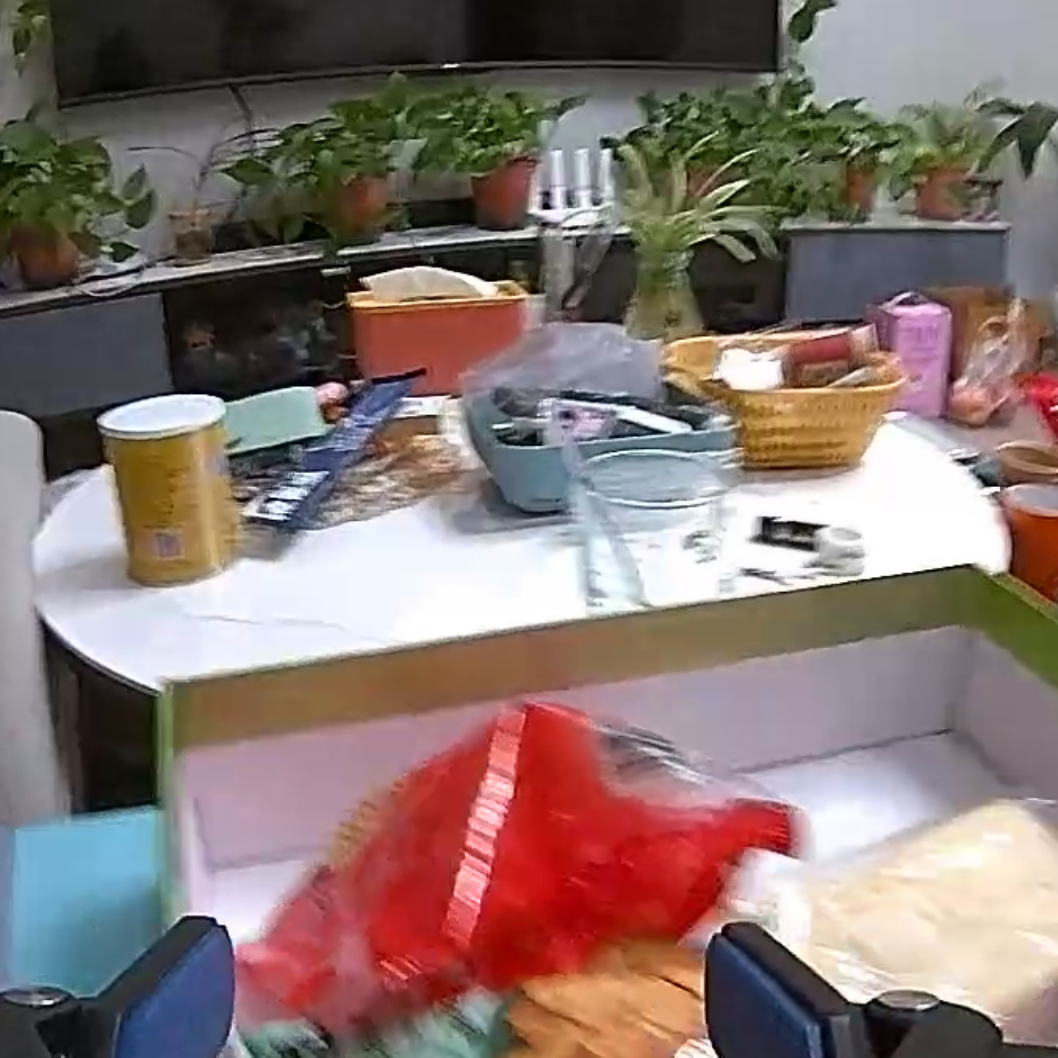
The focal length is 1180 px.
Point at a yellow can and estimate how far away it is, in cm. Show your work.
Position in the image: (161, 443)
Edge pixels: (117, 499), (228, 480)
Apparent size = sqrt((228 - 117)**2 + (499 - 480)**2) = 113 px
Actual size ~ 7.8 cm
Depth = focal length * actual size / apparent size = 1180 * 7.8 / 113 = 81.5 cm
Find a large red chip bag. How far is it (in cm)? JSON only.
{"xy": [553, 839], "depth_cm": 25.3}
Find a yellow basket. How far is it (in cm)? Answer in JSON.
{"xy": [788, 429], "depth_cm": 90.5}
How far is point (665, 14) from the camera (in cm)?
227.3
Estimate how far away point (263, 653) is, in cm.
70.5
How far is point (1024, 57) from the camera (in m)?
2.567
